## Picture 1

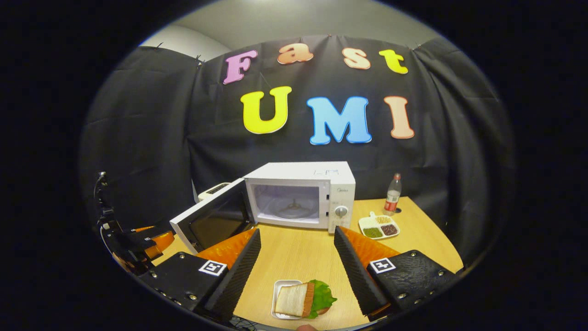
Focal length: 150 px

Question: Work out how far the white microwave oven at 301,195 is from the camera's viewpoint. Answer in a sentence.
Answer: Looking through the camera, the white microwave oven at 301,195 is about 59 centimetres away.

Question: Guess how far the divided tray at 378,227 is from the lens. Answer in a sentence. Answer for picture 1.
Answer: The depth of the divided tray at 378,227 is 48 centimetres.

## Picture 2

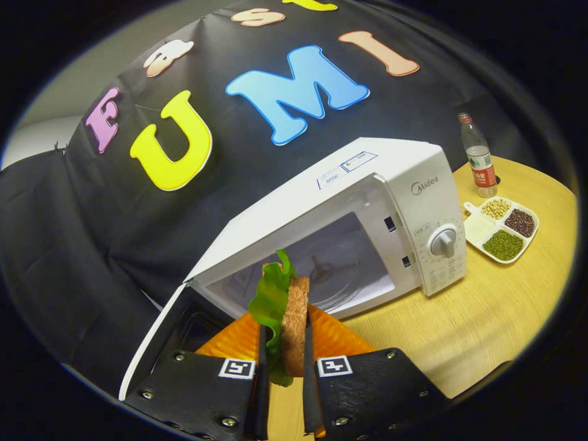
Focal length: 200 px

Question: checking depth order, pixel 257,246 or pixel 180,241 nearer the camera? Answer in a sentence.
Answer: Of pixel 257,246 and pixel 180,241, the camera is closer to pixel 257,246.

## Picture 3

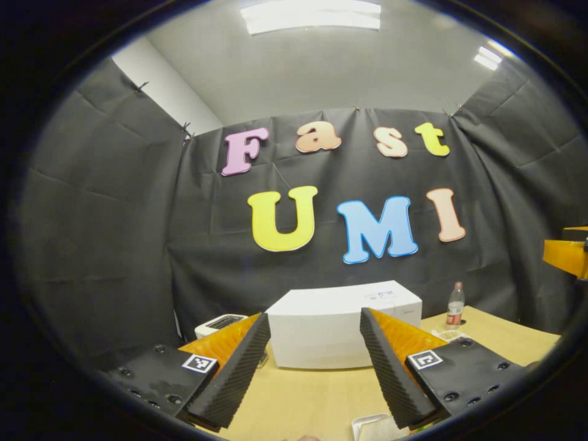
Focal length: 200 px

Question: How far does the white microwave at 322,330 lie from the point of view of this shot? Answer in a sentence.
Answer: The camera sees the white microwave at 322,330 at a depth of 44 centimetres.

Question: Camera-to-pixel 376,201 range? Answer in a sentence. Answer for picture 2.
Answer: Seen from the camera, pixel 376,201 lies at a depth of 19 centimetres.

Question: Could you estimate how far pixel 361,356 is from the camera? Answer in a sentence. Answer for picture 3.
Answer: In camera coordinates, pixel 361,356 has a depth of 41 centimetres.

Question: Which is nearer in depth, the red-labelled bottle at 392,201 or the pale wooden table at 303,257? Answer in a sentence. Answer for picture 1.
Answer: Between the red-labelled bottle at 392,201 and the pale wooden table at 303,257, the lens is nearest to the pale wooden table.

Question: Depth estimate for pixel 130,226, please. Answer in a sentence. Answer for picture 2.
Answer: The distance between the lens and pixel 130,226 is 56 centimetres.

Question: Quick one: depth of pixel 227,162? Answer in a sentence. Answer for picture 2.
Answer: From the lens, pixel 227,162 is about 49 centimetres away.

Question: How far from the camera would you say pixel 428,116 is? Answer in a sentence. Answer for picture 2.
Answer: The distance from the camera to pixel 428,116 comes out to 41 centimetres.

